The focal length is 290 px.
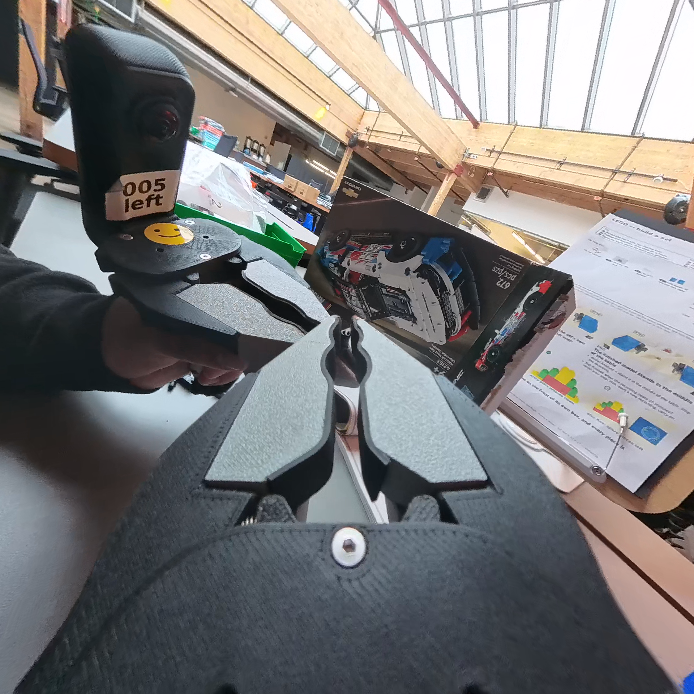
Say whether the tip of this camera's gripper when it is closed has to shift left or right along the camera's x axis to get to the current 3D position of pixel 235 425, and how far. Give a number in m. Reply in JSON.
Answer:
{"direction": "left", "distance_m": 0.029}

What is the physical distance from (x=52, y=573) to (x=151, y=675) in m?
0.178

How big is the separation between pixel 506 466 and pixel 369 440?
0.032 metres

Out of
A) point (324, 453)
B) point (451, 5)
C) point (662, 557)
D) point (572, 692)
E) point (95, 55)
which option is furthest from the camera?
point (451, 5)

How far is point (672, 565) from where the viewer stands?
1.321 ft

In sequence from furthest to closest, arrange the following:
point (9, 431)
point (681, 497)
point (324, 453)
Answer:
point (681, 497) → point (9, 431) → point (324, 453)

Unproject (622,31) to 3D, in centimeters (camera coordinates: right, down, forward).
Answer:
(363.4, -415.9, 384.4)

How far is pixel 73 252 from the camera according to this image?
1.328ft

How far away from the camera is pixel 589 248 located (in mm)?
533

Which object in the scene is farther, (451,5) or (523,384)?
(451,5)

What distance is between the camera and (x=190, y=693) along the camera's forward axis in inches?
1.43

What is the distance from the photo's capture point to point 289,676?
0.037 meters

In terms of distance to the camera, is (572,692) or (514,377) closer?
(572,692)

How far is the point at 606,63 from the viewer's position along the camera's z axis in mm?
4225

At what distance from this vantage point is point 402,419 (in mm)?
80

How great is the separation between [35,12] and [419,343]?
5.267 m

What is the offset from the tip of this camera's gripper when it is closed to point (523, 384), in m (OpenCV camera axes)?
(0.281, 0.073, 0.308)

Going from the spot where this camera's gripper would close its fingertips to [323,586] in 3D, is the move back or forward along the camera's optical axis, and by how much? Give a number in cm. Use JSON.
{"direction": "back", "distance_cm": 10.8}

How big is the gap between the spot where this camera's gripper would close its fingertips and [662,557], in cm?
59.7

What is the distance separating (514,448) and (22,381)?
11.80 inches

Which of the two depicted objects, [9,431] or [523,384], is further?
[523,384]

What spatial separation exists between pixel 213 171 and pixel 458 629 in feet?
2.417

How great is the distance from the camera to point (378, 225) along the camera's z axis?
1.702ft

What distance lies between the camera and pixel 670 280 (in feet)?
1.526

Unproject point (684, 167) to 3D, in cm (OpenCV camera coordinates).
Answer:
(492.8, -262.6, 425.3)

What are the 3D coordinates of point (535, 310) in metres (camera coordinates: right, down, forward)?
(0.223, -0.043, 0.344)

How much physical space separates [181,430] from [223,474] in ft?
0.709
